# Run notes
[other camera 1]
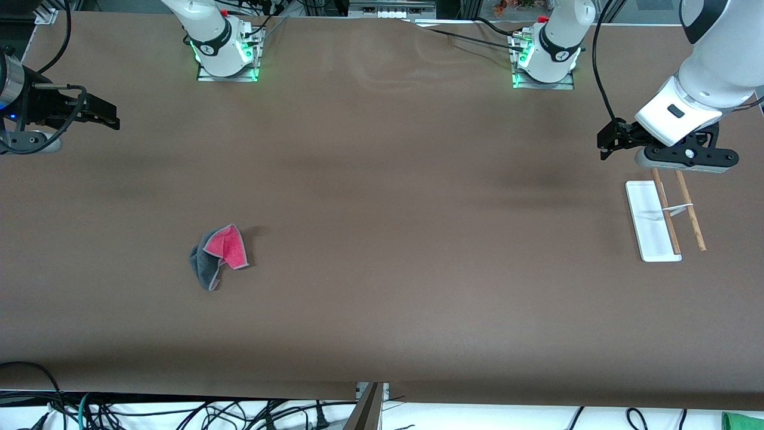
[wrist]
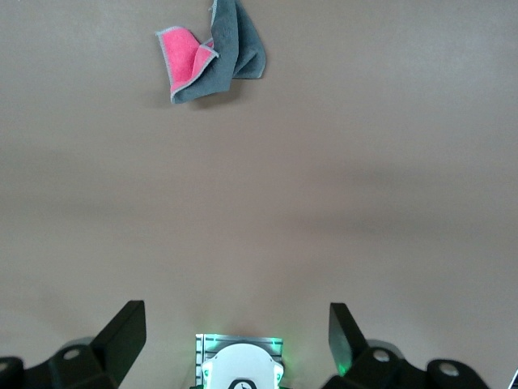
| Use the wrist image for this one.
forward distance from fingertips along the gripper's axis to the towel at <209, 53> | 30.6 cm |
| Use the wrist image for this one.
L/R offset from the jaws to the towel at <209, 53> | 6.0 cm to the left |
